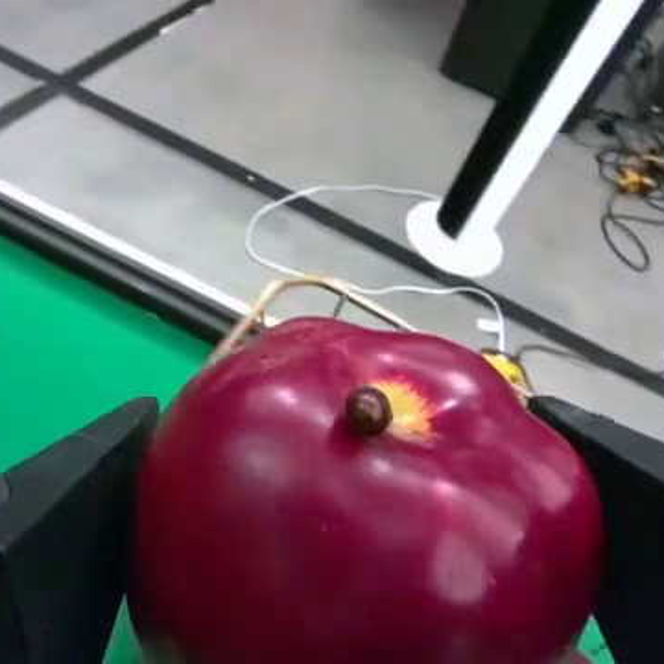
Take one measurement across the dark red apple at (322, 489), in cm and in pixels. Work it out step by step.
Real span ≈ 6.1 cm
Endpoints: (139, 489), (594, 489)
Apparent span = 594 − 139 = 455 px
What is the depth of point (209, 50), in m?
2.173
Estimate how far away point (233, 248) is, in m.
1.597
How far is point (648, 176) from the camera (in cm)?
236.9
